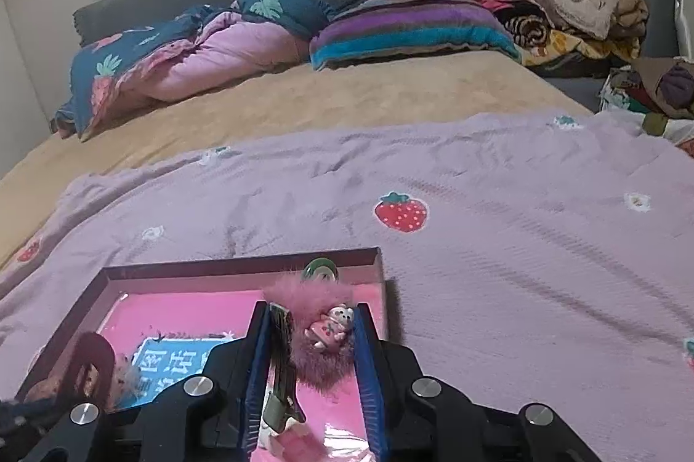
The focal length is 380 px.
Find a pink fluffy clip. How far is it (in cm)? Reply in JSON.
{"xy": [319, 304], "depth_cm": 12.0}
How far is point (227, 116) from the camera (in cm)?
87.9
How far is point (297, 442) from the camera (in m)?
0.217
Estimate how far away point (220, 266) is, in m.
0.350
